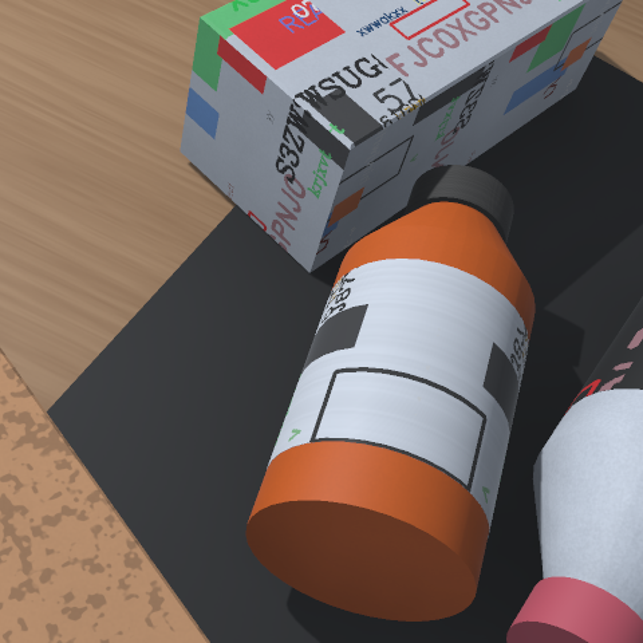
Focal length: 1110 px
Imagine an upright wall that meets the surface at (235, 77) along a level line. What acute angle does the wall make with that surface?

0 degrees

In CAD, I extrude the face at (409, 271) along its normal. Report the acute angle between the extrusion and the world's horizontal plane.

65 degrees

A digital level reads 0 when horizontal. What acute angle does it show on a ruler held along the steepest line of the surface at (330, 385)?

47 degrees

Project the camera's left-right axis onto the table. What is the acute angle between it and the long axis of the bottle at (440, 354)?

74 degrees

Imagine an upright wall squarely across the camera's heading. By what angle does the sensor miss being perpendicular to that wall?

36 degrees

